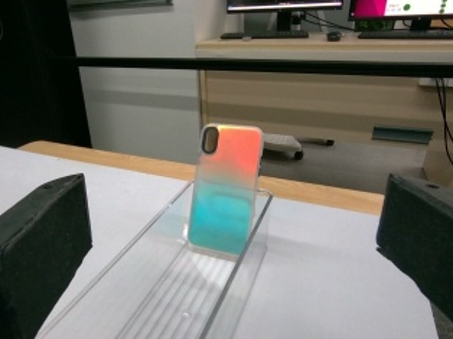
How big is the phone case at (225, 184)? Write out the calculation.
True size ~ 14.2 cm
Edge pixels: (216, 250), (234, 126)
Size in the image = sqrt((234 - 216)**2 + (250 - 126)**2) = 125 px
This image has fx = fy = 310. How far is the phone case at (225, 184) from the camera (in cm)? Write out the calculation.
Depth = focal length * true size / size in the image = 310 * 14.2 / 125 = 35.2 cm
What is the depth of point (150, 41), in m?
1.55
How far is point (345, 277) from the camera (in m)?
0.32
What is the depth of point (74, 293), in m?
0.32
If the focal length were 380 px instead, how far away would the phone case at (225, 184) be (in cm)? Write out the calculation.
Depth = focal length * true size / size in the image = 380 * 14.2 / 125 = 43.2 cm
